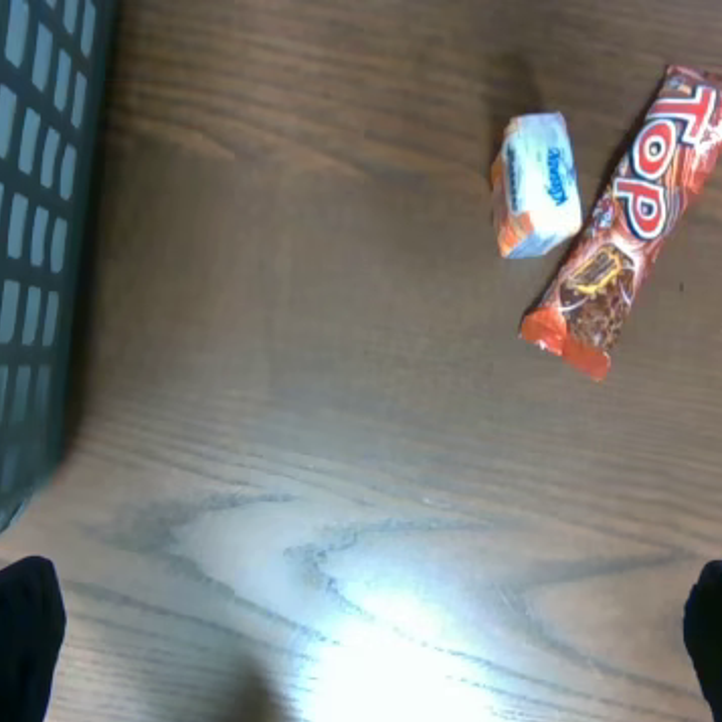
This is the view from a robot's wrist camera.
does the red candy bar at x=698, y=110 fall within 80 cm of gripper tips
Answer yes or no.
Yes.
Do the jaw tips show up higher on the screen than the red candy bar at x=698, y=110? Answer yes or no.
No.
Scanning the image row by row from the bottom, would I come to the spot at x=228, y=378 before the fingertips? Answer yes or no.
No.
